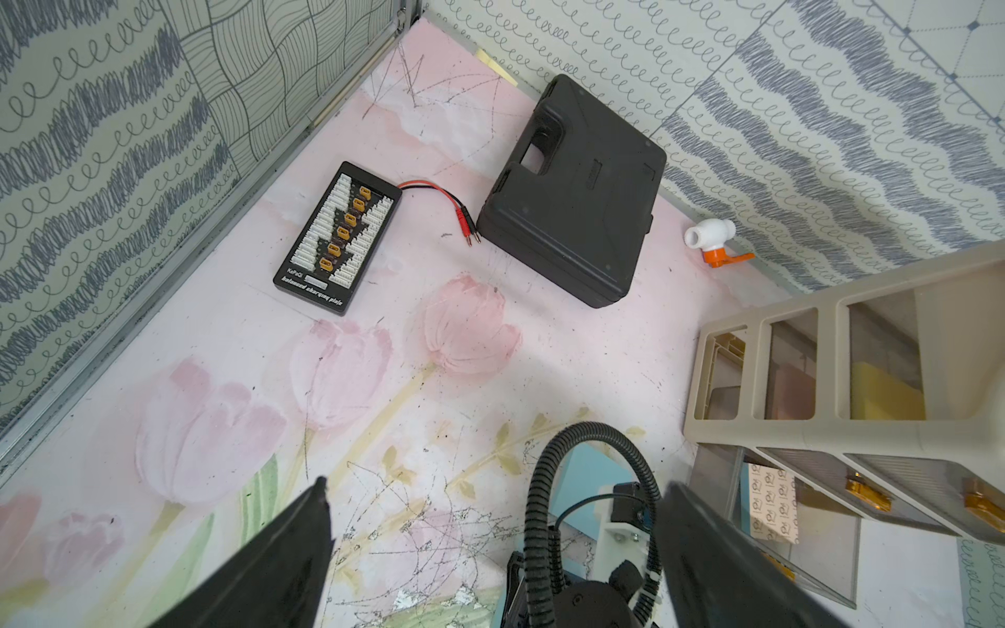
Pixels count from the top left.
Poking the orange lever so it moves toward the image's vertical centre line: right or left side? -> right
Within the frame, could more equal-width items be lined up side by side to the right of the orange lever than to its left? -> no
